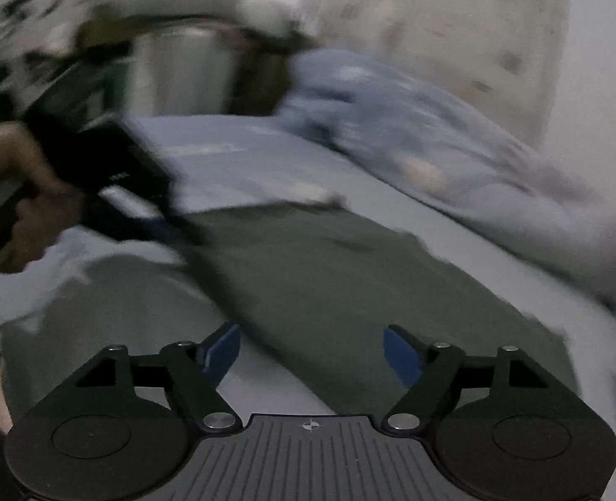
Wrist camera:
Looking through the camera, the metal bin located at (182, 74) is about 95 centimetres away.
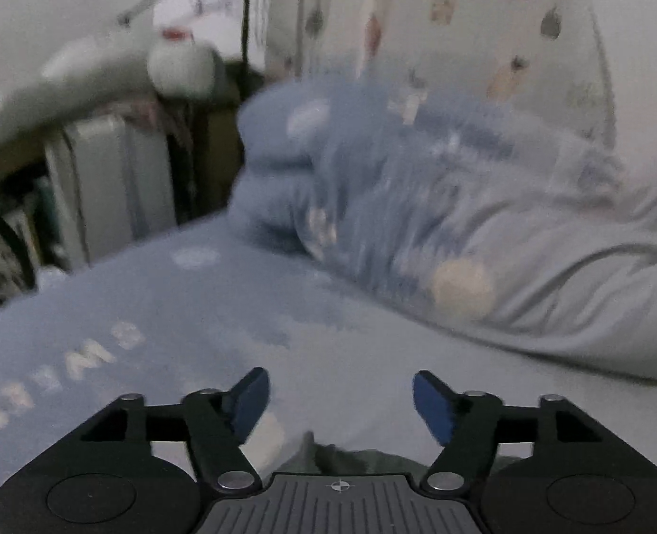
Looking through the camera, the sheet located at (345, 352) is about 38 centimetres away.
